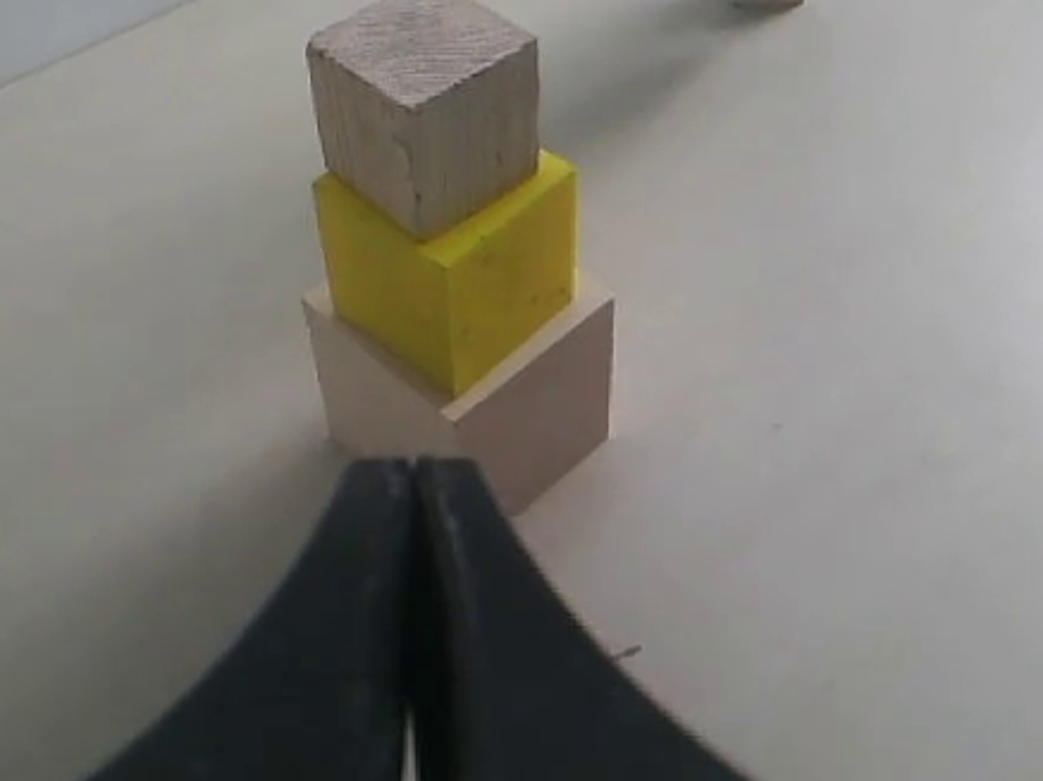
Checking: how far is the smaller pale wood cube at (423, 82) from my camera right now? Tell me briefly.
That's 0.321 m.
Do you know how wide the smaller pale wood cube at (423, 82) is? Tell me briefly.
Just about 0.074 m.
In this picture, how far from the camera is the yellow cube at (454, 299)? Tell me briefly.
About 0.351 m.
